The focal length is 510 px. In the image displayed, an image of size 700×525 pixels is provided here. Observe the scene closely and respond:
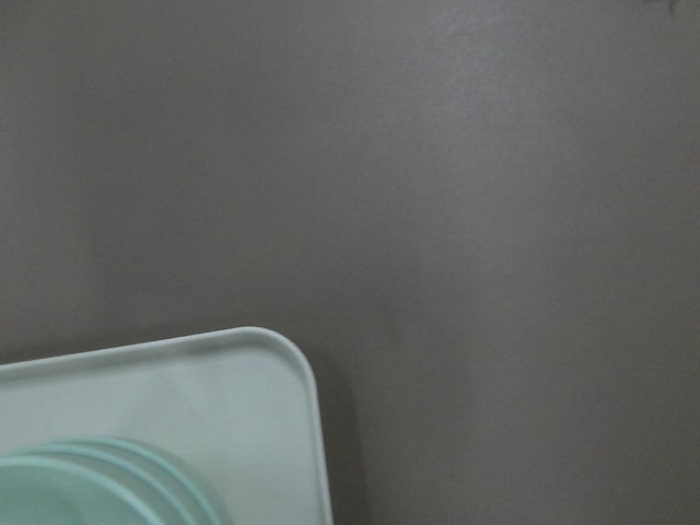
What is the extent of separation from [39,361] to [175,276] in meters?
0.079

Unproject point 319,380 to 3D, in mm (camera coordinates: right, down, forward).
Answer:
(-16, 60, 256)

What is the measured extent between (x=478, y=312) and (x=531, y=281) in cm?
3.1

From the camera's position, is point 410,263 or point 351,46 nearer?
point 410,263

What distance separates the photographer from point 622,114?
0.265 m

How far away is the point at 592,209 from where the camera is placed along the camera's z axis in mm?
258

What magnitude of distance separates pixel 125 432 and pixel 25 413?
0.056 m

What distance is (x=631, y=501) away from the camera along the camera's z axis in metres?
0.236

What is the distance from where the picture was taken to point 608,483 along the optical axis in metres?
0.238

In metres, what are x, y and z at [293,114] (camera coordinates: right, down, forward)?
(-0.032, -0.081, 0.279)

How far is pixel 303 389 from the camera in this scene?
0.252 meters

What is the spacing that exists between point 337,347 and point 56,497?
0.141 meters

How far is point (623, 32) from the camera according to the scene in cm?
27.2

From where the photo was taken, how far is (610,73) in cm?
26.9

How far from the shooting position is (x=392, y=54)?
0.280 metres

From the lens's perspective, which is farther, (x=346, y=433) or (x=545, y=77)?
(x=545, y=77)

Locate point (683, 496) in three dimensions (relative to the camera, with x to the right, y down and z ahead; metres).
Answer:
(0.155, 0.110, 0.234)

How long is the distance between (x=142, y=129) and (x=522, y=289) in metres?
0.224

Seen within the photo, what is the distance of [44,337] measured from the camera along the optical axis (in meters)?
0.271

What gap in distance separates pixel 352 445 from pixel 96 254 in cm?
17.1

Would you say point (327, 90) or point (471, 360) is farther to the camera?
point (327, 90)
